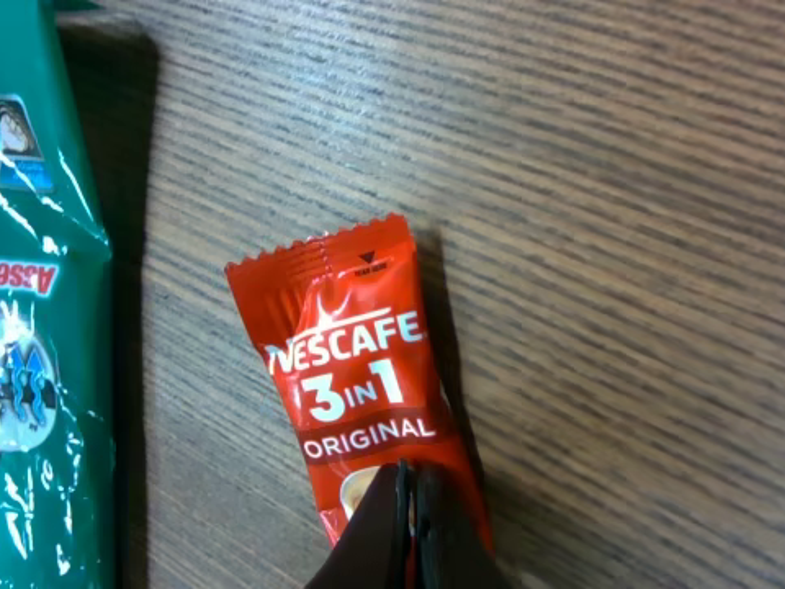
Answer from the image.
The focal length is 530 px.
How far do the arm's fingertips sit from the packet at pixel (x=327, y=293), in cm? ~3.8 cm.
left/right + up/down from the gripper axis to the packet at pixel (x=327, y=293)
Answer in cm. 1.5 cm to the left and 3.2 cm up.
